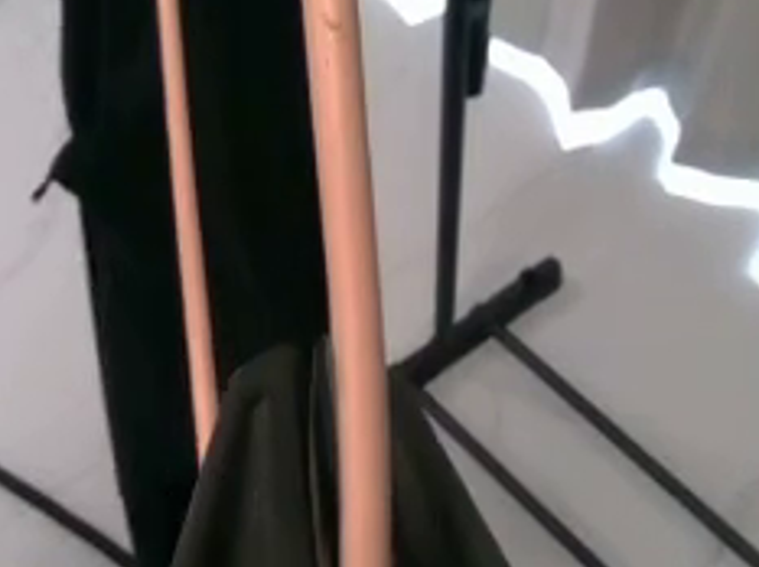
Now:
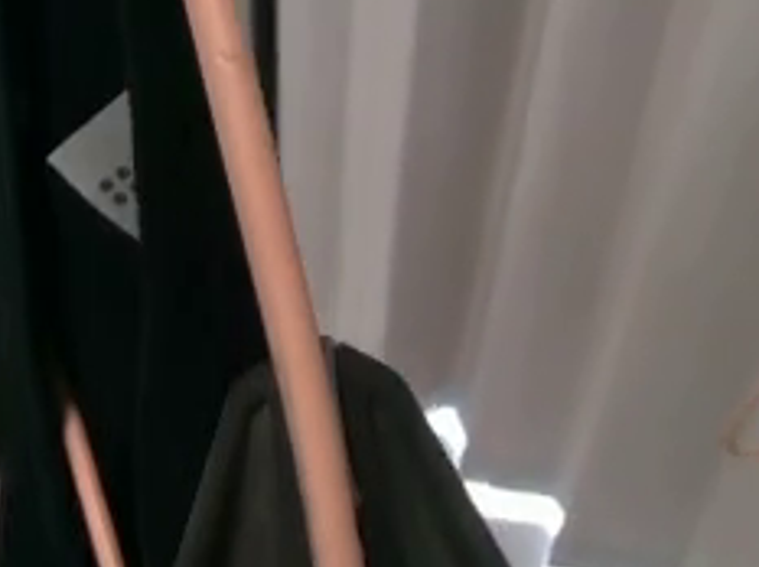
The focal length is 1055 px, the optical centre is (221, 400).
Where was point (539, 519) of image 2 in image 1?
[757, 205]
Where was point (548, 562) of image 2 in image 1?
out of view
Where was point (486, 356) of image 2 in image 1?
[718, 19]
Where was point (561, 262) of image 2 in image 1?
out of view
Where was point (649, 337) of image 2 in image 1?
out of view
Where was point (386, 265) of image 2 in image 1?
out of view
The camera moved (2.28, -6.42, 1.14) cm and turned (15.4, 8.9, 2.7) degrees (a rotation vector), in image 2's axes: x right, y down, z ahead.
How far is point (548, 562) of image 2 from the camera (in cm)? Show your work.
Same point in image 1: out of view, so can't triangulate
Estimated depth: about 146.2 cm
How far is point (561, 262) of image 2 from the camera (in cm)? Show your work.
Same point in image 1: out of view, so can't triangulate
Estimated depth: about 125.0 cm
